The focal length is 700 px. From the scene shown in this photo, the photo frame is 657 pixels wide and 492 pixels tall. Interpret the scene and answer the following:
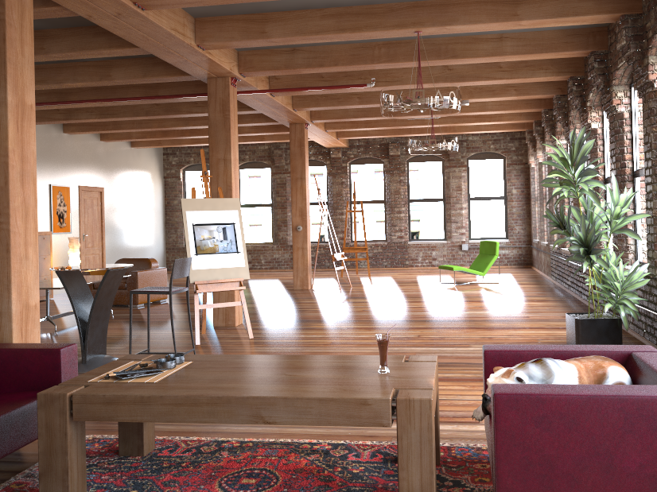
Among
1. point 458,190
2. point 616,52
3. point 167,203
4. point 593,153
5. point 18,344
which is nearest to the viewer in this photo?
point 18,344

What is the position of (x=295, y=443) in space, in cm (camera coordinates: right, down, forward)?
(-19, 112, 408)

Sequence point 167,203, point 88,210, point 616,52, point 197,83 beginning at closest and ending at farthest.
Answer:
point 616,52, point 197,83, point 88,210, point 167,203

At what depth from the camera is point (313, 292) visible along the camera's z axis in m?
12.5

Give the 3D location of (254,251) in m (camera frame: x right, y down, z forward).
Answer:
(-1.89, 0.14, 18.21)

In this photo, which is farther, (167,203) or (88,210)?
(167,203)

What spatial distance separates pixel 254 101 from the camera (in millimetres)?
10434

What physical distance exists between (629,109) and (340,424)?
6.19 metres

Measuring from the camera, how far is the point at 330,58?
837cm

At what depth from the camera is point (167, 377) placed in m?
3.44

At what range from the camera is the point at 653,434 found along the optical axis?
2.65 m

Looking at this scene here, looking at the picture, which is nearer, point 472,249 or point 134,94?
point 134,94

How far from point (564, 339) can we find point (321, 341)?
2494mm

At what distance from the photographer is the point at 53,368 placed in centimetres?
408

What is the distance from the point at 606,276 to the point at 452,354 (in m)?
1.59

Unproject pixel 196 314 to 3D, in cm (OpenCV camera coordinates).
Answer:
(-141, 73, 758)

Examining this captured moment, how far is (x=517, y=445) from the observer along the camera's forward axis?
2.74 m

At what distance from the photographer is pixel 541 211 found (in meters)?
15.1

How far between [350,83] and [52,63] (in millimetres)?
3940

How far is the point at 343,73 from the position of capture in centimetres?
983

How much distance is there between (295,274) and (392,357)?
9.38 m

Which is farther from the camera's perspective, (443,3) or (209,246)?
(209,246)

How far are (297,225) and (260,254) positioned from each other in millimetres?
5327
